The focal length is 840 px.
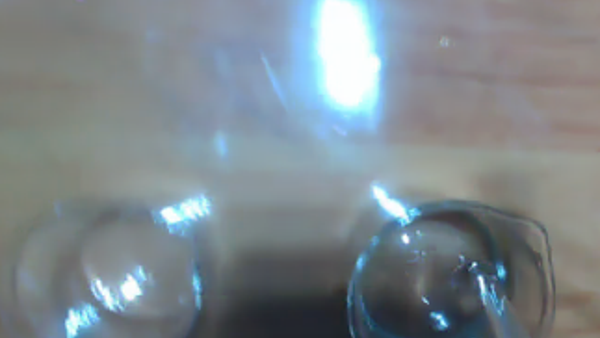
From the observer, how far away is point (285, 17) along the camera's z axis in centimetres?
41.2

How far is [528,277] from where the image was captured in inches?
16.10

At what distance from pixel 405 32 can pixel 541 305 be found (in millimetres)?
152

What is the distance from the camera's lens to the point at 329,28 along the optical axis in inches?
16.22

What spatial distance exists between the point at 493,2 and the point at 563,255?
0.132 meters

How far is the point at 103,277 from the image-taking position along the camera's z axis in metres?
0.415

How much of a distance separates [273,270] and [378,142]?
81 mm

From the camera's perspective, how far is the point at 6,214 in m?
0.414

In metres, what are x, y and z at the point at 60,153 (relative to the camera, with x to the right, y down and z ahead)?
(-0.111, -0.007, 0.414)

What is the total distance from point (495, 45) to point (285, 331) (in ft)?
0.577

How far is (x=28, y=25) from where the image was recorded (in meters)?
0.413

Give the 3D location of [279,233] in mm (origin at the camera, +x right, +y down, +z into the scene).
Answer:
(-10, 31, 415)

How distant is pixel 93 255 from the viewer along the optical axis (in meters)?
0.415

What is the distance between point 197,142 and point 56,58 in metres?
0.074

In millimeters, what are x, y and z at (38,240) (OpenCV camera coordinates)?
(-122, 34, 415)

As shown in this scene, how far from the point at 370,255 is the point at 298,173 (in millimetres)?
53

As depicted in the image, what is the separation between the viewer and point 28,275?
1.362 feet

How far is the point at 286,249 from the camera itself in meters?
0.415
